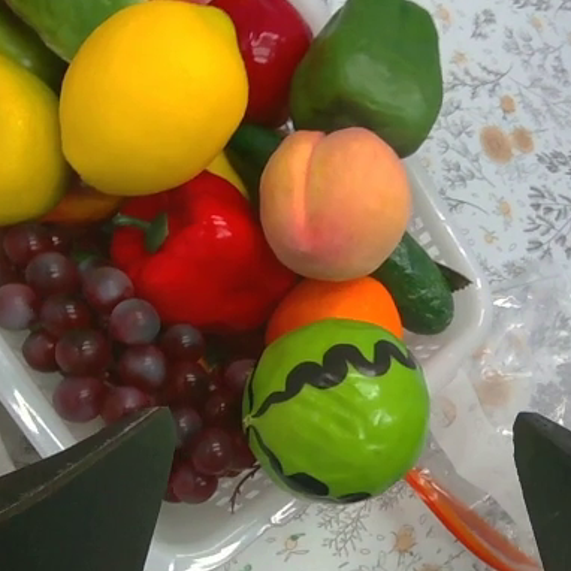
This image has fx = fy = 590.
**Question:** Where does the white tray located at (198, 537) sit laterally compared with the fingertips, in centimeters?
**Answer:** Something like 6.6 centimeters to the left.

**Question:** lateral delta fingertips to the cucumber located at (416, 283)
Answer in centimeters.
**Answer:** 4.1 centimeters to the right, roughly.

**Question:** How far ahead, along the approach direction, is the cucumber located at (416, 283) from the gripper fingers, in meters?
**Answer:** 0.174 meters more.

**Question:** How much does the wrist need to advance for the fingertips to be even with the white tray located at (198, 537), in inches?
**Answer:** 0.9 inches along the approach axis.

